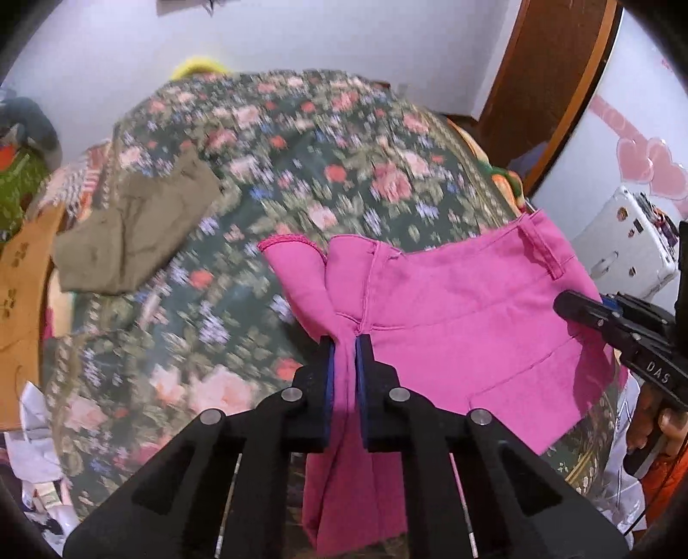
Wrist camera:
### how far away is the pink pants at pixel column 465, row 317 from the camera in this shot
Approximately 15.7 cm.

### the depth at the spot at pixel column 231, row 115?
Approximately 40.9 cm.

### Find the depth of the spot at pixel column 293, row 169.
Approximately 29.6 cm.

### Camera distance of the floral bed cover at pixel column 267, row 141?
Approximately 29.2 cm.

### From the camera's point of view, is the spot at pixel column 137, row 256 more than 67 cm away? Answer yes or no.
No.

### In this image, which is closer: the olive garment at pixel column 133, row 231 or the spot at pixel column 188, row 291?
The spot at pixel column 188, row 291.

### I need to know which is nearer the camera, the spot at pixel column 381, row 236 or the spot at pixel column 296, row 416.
The spot at pixel column 296, row 416.

